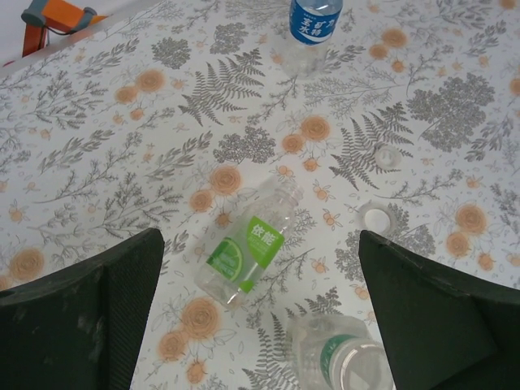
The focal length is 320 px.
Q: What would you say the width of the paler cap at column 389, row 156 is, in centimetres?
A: Probably around 3.6 centimetres.
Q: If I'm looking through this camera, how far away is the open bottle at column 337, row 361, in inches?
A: The open bottle at column 337, row 361 sits about 7.3 inches away.
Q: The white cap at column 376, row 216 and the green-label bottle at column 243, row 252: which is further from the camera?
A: It's the white cap.
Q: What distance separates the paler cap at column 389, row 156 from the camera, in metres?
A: The camera is 0.439 metres from the paler cap at column 389, row 156.
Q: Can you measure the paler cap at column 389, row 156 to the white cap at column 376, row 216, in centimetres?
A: Straight line: 9.1 centimetres.
